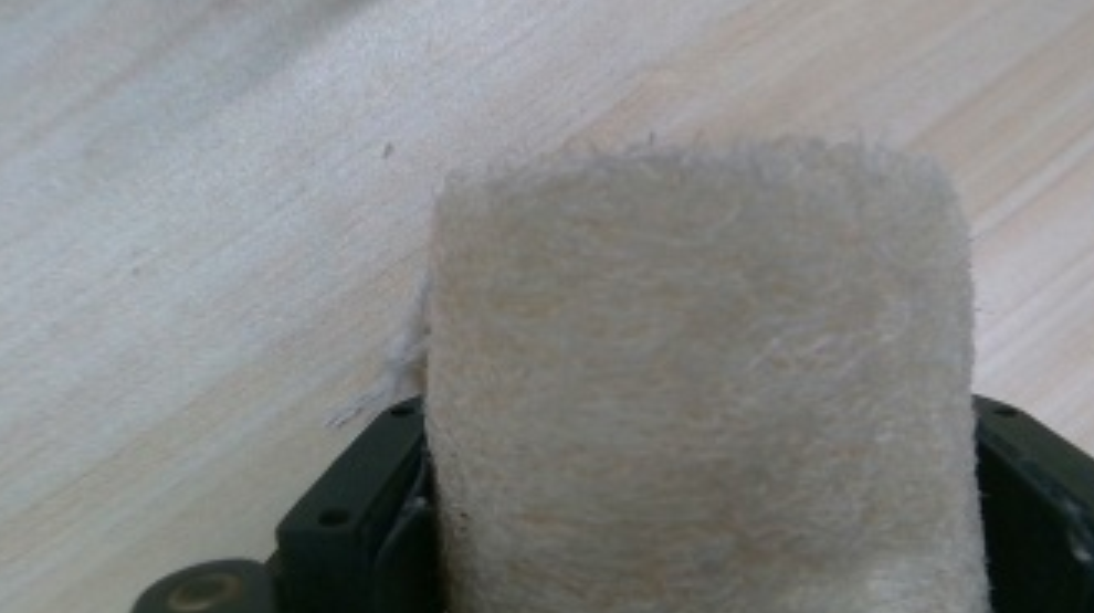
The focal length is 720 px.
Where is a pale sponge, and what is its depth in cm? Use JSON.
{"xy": [704, 475], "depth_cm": 6.6}
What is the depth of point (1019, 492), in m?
0.08
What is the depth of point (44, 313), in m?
0.12
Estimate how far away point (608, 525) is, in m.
0.07
